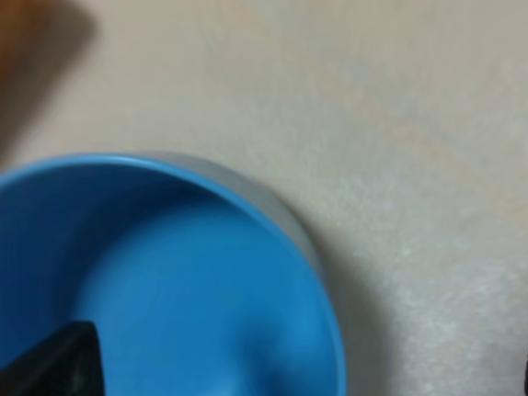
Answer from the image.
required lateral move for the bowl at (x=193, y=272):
Left.
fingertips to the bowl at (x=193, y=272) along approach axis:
7.1 cm.
